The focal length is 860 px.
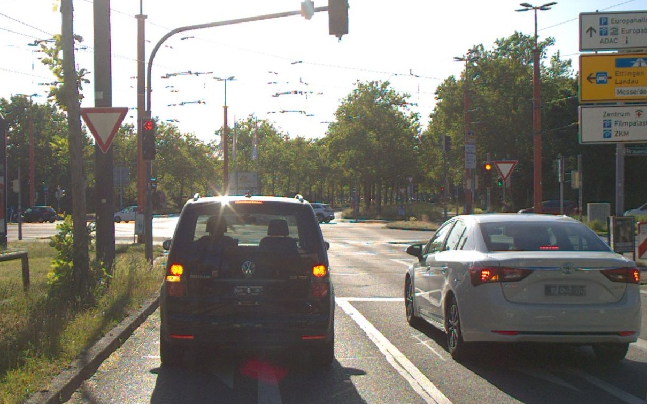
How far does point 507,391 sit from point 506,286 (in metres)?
1.18

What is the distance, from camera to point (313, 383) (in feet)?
25.3

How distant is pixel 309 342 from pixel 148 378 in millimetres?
1500

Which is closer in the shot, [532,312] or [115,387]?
[115,387]

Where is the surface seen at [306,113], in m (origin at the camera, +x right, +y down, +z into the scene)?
(-0.72, -3.60, 36.63)

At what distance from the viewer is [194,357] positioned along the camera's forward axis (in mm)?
8424

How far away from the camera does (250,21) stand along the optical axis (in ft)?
57.5

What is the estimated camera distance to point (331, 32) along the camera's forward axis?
56.0 feet

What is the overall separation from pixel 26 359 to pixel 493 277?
4.42 metres

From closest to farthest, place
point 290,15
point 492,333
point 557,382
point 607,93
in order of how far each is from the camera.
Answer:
point 557,382 < point 492,333 < point 290,15 < point 607,93

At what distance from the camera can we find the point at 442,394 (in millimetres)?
7269

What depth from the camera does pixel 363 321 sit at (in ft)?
38.6

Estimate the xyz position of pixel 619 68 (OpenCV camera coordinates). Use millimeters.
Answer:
(7638, -3287, 23004)

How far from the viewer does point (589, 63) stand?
23059mm

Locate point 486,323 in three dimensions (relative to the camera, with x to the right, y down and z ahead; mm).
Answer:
(1572, 1122, 8489)

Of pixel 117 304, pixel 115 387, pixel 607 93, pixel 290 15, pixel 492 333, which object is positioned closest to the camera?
pixel 115 387

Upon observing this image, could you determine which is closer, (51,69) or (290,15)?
(51,69)

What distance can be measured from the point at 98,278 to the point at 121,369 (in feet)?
14.9

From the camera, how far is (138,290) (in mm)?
13111

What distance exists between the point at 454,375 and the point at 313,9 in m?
10.5

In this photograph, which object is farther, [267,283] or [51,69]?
[51,69]

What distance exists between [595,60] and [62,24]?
1545 centimetres

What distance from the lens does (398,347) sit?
9613 mm
